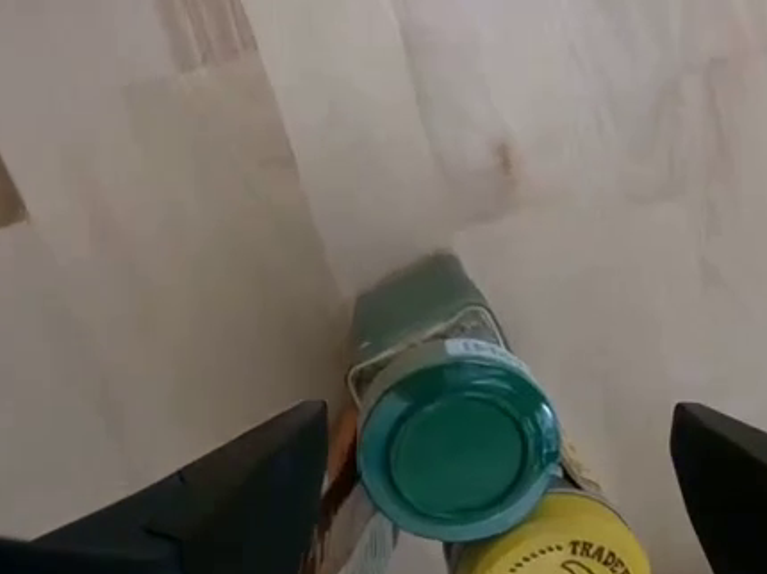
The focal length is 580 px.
1. In this frame rotated by 180 degrees, is the brown packet at x=339, y=533 to the left or right of the yellow-lidded jar at x=550, y=571?
Right
2. If a laser pointer's dot moved from the brown packet at x=339, y=533 to the yellow-lidded jar at x=550, y=571 on a screen displaying this picture, would it travel left or right?
Right
